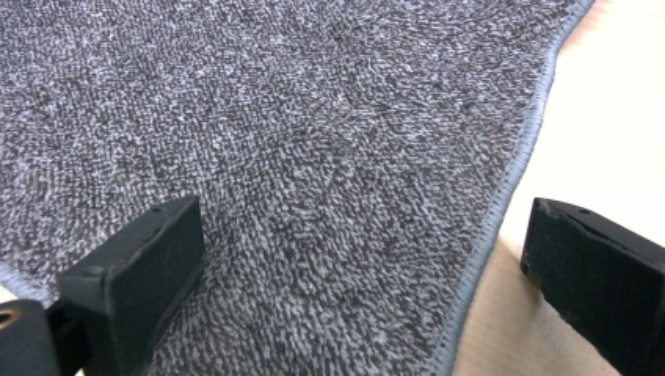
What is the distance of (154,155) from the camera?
0.339ft

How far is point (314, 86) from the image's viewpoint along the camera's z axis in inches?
4.97

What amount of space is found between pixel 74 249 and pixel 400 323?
0.09m

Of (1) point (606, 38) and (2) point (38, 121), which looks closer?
(2) point (38, 121)

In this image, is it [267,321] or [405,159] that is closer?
[267,321]

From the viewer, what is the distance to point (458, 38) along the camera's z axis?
0.496 feet

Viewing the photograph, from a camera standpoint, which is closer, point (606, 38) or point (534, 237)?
point (534, 237)

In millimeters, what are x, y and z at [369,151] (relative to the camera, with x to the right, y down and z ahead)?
(12, -12, 107)

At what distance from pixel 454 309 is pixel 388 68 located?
0.299 feet

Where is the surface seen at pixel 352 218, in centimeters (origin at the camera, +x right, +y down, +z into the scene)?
(0.6, 0.8, 9.6)

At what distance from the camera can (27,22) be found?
164mm

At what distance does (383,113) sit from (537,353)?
87 mm

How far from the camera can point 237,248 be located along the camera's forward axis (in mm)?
92

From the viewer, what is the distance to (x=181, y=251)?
7.5 cm

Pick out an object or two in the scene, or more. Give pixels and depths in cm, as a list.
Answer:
- table (612, 133): 12.5 cm

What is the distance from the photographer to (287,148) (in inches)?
4.22

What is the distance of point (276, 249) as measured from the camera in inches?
3.58

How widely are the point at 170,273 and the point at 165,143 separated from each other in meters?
0.05
